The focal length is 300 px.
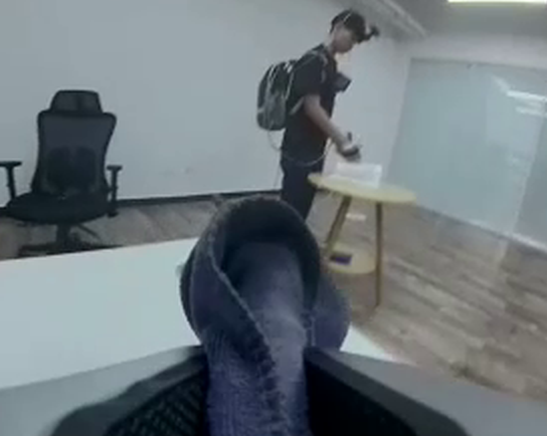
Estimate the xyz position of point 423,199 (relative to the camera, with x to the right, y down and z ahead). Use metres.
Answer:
(2.135, -0.249, 4.105)

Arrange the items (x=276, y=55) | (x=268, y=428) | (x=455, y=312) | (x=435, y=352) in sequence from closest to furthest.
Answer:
(x=268, y=428)
(x=435, y=352)
(x=455, y=312)
(x=276, y=55)

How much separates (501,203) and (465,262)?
1.593 metres

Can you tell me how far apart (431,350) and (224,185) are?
2.365 metres

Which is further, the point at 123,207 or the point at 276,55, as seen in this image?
the point at 276,55

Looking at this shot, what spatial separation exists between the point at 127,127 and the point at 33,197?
113.8cm

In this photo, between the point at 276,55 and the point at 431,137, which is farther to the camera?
the point at 431,137

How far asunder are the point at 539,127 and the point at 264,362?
4.370 m

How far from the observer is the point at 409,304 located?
1.700 m

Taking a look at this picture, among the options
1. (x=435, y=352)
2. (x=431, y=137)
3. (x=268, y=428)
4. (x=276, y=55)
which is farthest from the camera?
(x=431, y=137)

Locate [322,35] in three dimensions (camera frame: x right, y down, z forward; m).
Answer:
(0.569, -2.077, 3.126)

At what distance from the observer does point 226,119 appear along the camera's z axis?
2809mm

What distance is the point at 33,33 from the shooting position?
5.059 feet

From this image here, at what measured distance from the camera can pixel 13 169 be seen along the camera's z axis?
1.202 metres

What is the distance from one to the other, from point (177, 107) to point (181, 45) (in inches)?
20.90

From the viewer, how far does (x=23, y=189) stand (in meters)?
1.875

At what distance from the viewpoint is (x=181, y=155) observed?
266.8cm

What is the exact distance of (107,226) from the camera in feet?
6.820

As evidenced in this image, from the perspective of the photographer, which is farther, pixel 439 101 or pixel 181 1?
pixel 439 101

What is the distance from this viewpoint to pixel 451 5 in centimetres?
335.6

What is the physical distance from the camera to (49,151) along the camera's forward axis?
1488mm

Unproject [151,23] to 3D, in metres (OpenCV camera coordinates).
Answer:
(-0.954, -1.534, 2.046)

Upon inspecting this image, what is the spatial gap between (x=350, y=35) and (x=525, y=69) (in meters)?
3.165
